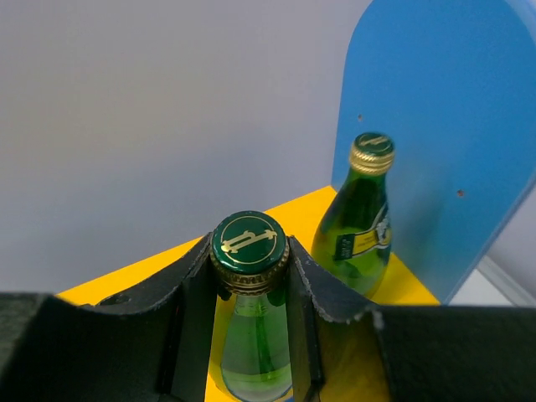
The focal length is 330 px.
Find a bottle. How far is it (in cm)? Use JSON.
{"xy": [350, 247], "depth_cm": 24.6}
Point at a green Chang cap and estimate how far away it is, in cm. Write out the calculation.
Position in the image: (248, 243)
Edge pixels: (249, 211), (249, 295)
Size in pixels = 295 - 211 = 84 px
Actual size ≈ 3.3 cm
Depth = focal length * actual size / size in pixels = 330 * 3.3 / 84 = 13.0 cm
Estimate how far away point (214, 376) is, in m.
0.17
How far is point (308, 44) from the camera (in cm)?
42.0
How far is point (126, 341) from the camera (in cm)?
5.1
